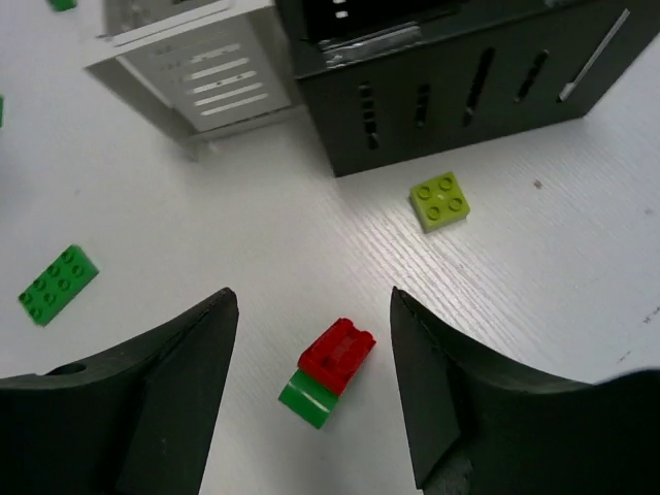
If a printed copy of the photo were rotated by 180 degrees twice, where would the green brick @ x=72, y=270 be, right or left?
left
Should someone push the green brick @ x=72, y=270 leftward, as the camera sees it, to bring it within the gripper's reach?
no
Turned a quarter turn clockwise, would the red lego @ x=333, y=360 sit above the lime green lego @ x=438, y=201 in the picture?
yes
